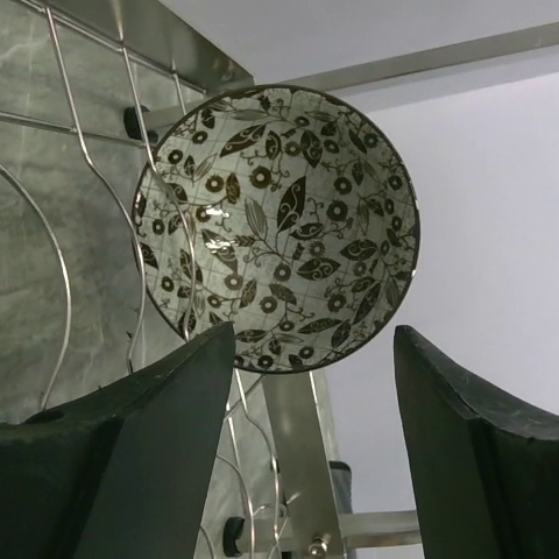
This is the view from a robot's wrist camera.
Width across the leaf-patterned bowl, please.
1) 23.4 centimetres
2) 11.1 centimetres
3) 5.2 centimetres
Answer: 2)
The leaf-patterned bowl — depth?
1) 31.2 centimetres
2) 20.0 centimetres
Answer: 2)
